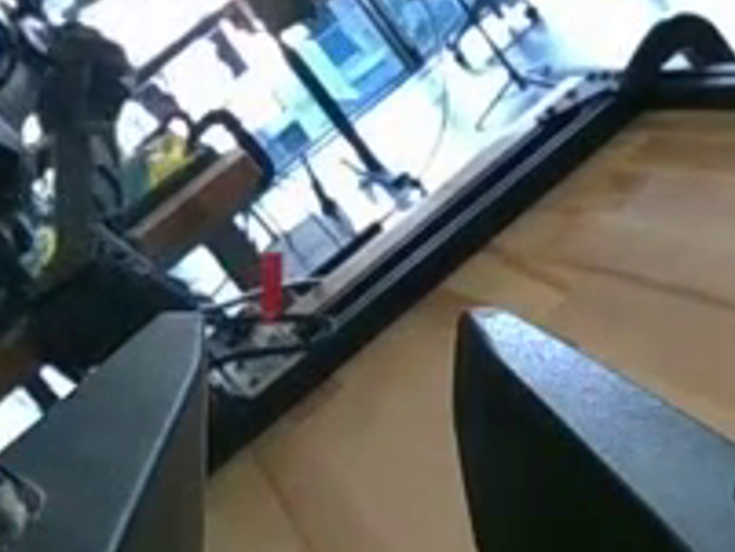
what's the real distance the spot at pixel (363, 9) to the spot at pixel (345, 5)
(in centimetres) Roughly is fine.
7 cm.
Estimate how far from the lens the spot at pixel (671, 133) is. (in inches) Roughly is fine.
30 in.
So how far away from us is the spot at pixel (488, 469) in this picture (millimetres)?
99 mm.
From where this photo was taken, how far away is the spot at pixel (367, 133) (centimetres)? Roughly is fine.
448 cm.
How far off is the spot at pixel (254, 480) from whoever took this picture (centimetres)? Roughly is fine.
73 cm.
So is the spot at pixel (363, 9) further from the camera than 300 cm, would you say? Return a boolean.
True
